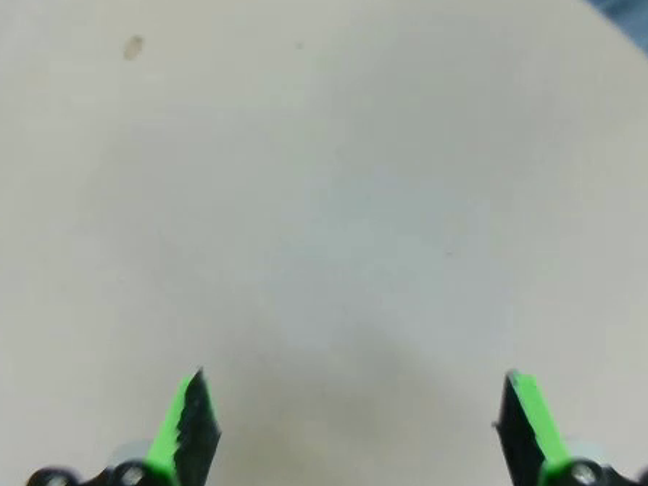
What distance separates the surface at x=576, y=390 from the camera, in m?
Estimated at 0.279 m.
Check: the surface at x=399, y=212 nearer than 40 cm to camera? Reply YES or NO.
YES
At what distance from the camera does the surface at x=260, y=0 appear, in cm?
I'd estimate 29.3 cm.
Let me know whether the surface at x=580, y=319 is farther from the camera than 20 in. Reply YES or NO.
NO
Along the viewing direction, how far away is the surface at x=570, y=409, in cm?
27.7 cm from the camera.
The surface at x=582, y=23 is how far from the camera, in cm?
Looks like 31.9 cm.
